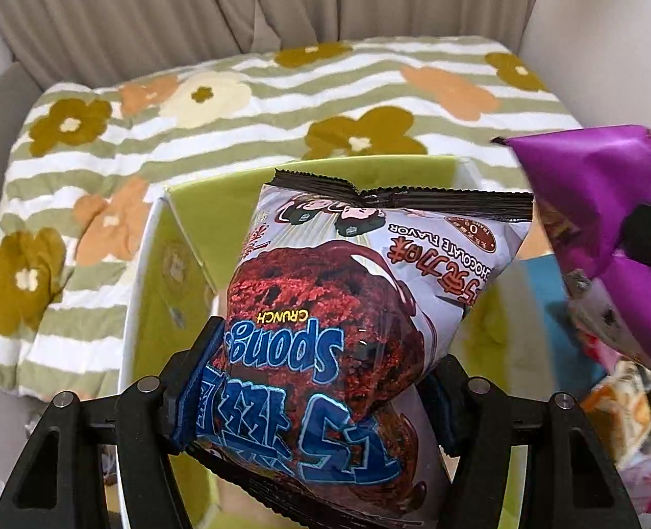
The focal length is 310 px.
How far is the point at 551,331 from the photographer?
0.273m

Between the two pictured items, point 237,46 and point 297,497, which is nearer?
point 297,497

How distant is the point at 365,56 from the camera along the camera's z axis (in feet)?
2.606

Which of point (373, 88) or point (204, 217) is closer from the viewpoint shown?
point (204, 217)

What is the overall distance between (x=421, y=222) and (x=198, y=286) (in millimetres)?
235

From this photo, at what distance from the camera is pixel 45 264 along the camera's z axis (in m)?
0.500

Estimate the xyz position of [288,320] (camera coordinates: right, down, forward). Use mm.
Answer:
(-9, 13, 75)

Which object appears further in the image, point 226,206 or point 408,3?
point 408,3

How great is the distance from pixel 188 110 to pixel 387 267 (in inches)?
34.72

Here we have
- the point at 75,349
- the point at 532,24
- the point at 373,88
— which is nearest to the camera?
the point at 75,349

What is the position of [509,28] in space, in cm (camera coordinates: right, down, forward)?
(81.0, -98.6, 88.4)

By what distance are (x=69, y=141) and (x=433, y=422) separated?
1.017 meters

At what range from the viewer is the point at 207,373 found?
0.081 m

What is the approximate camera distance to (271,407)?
0.066 m

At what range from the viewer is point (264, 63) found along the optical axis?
878mm

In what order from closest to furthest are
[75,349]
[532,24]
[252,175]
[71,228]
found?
[252,175], [75,349], [71,228], [532,24]

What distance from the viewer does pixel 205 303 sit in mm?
277

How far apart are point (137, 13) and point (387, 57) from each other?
0.932m

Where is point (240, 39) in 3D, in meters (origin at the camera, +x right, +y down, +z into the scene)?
(-0.316, -0.839, 0.924)

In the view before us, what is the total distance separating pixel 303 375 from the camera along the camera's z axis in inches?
2.62

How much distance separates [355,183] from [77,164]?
0.787 meters

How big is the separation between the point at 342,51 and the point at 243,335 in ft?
3.420

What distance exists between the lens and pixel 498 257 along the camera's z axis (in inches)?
3.18
